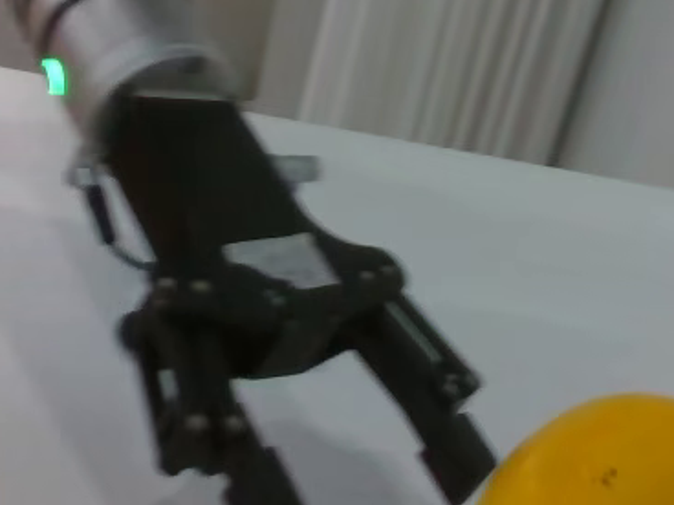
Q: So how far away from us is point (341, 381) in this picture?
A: 0.461m.
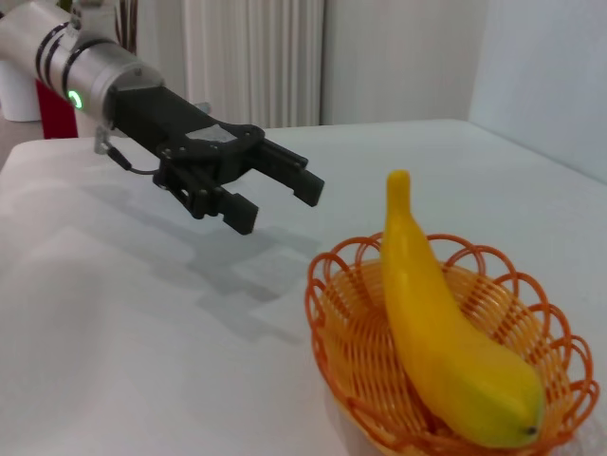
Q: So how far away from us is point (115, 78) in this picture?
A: 0.400m.
